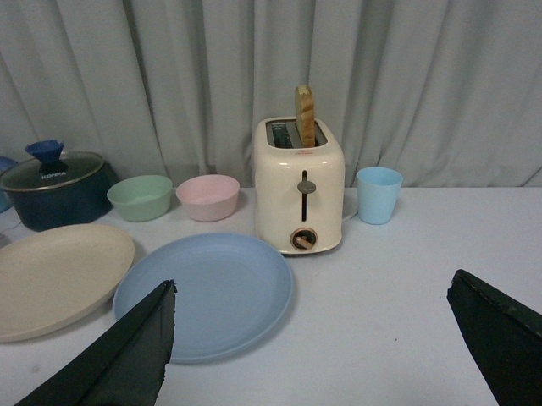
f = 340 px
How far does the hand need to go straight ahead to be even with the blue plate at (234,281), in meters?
I'd say 0.281 m.

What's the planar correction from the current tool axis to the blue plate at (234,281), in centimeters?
The sideways and vertical offset from the gripper's axis to the blue plate at (234,281) is 6.1 cm to the left and 25.7 cm down.

